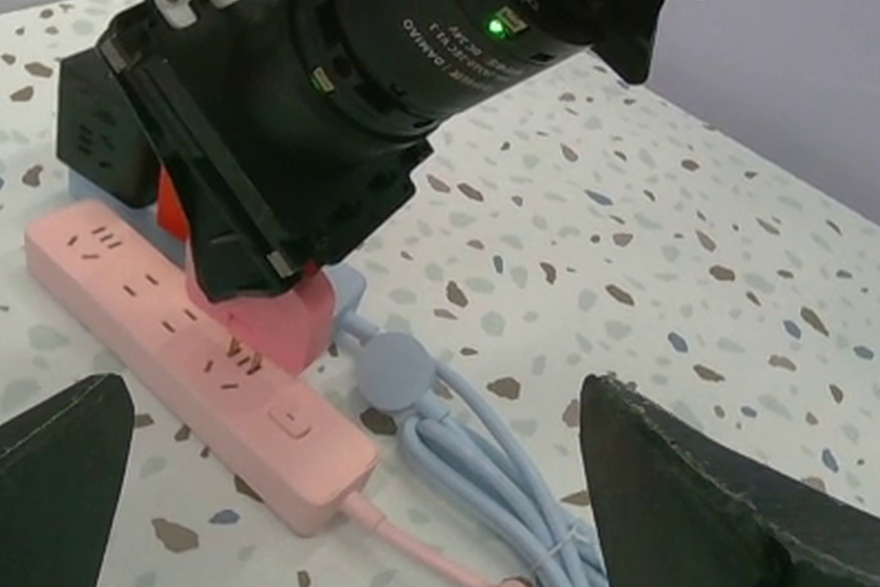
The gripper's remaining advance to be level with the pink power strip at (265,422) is 11 cm.
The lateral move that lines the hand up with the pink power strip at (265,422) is 5 cm left.
